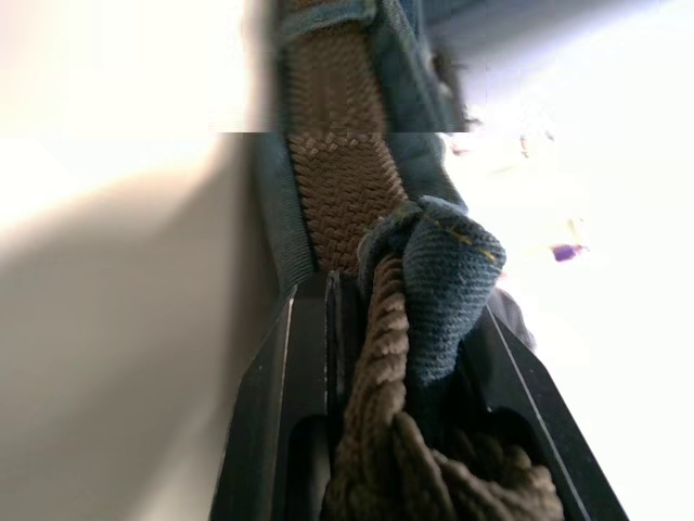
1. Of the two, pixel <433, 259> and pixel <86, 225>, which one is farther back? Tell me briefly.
I'd go with pixel <86, 225>.
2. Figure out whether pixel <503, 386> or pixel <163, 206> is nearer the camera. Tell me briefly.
pixel <503, 386>
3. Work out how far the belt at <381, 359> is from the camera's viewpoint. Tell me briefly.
Roughly 2.3 in from the viewpoint.
